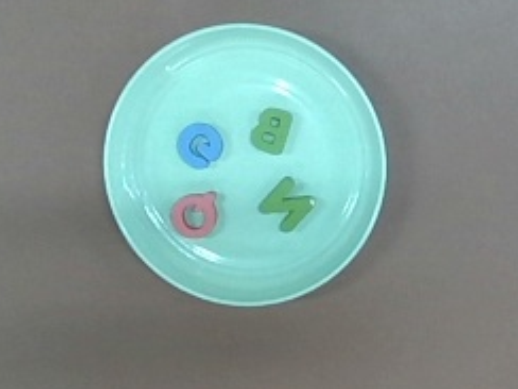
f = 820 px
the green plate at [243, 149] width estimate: 197 millimeters.
